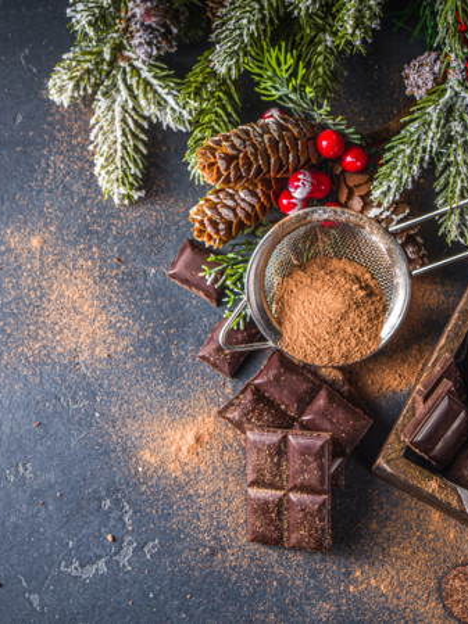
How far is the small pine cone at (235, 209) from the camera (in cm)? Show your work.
Opposite edges: (193, 235), (280, 178)
Physical size ≈ 4.9 cm
Size in the image = √((280 - 193)² + (235 - 178)²) = 104 px
Focal length ≈ 980 px
Distance from the camera = focal length · physical size / size in the image = 980 · 4.9 / 104 = 46.2 cm
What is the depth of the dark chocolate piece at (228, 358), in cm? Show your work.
Opposite edges: (251, 322), (217, 371)
Physical size ≈ 3.1 cm
Size in the image = √((251 - 217)² + (371 - 322)²) = 60 px
Distance from the camera = focal length · physical size / size in the image = 980 · 3.1 / 60 = 50.6 cm
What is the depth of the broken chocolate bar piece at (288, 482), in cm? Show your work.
Opposite edges: (286, 429), (286, 548)
Physical size ≈ 5.9 cm
Size in the image = 548 - 429 = 119 px
Distance from the camera = focal length · physical size / size in the image = 980 · 5.9 / 119 = 48.6 cm
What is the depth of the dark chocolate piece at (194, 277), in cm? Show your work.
Opposite edges: (169, 267), (221, 299)
Physical size ≈ 3.1 cm
Size in the image = √((221 - 169)² + (299 - 267)²) = 61 px
Distance from the camera = focal length · physical size / size in the image = 980 · 3.1 / 61 = 49.8 cm
